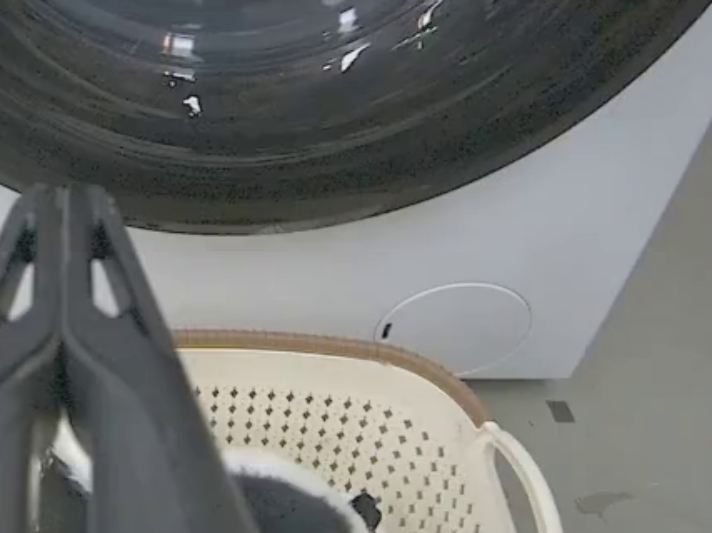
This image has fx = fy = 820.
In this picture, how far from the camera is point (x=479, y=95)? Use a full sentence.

Point (x=479, y=95) appears at a camera distance of 46.6 centimeters.

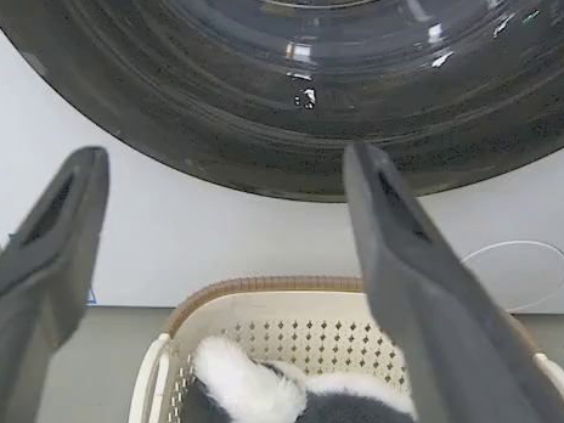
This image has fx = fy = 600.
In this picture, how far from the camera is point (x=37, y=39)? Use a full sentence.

Point (x=37, y=39) appears at a camera distance of 37.0 centimeters.

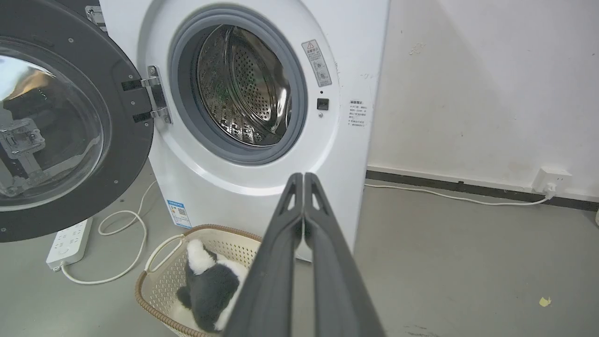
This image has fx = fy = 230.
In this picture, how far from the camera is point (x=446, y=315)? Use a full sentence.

Point (x=446, y=315) appears at a camera distance of 54.1 centimeters.

